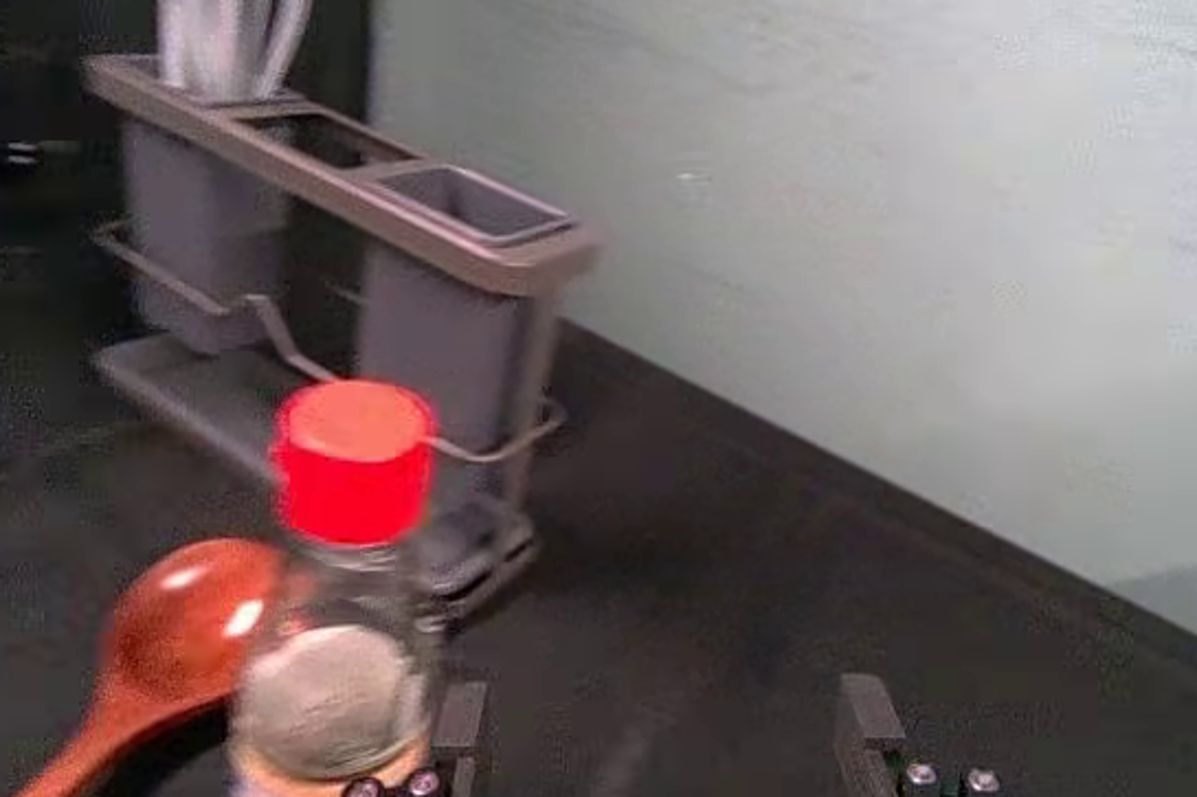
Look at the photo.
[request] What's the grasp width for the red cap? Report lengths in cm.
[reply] 3
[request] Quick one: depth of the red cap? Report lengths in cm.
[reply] 16
